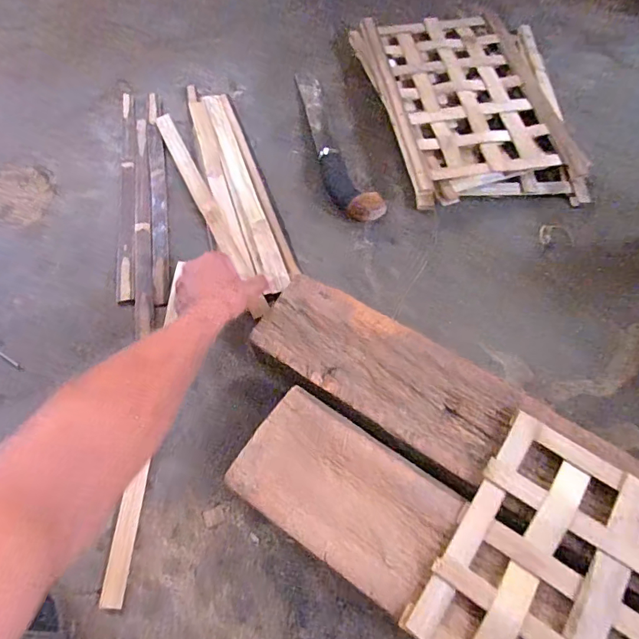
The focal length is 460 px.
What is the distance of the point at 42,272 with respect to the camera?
1.955 ft

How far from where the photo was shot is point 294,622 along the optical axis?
1.421 ft

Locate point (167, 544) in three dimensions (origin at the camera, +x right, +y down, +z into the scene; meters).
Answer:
(-0.155, 0.231, 0.467)

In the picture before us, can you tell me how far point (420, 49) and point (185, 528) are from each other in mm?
767

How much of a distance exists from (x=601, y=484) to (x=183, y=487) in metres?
0.413

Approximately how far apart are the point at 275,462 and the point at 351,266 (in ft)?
0.881

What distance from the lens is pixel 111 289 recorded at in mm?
598

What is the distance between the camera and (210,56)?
0.789 m

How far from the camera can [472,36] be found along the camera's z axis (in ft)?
2.472

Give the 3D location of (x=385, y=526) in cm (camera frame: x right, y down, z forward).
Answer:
(6.1, 19.0, 42.0)

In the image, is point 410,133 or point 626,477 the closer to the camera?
point 626,477

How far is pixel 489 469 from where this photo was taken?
1.422 ft

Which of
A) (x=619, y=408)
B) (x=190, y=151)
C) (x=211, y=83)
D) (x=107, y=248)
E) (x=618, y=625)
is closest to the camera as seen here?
(x=618, y=625)

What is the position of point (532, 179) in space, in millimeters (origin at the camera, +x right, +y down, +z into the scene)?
(295, -194, 642)

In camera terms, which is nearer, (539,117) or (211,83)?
(539,117)

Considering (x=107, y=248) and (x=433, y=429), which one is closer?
(x=433, y=429)

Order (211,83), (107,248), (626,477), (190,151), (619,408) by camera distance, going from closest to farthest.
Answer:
(626,477) → (619,408) → (107,248) → (190,151) → (211,83)

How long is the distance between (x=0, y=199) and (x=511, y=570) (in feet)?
2.557

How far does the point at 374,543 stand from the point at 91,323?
0.427m

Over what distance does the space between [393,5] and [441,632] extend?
0.944 metres

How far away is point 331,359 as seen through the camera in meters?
0.497

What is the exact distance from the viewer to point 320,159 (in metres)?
0.673

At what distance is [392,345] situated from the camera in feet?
1.639
